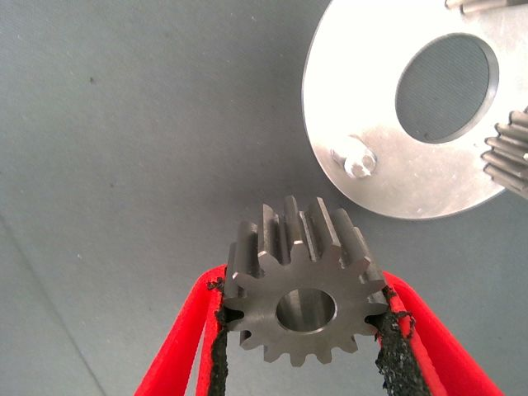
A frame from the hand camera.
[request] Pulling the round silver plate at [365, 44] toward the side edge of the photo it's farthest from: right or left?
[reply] left
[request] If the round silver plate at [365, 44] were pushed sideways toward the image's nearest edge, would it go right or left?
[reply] right
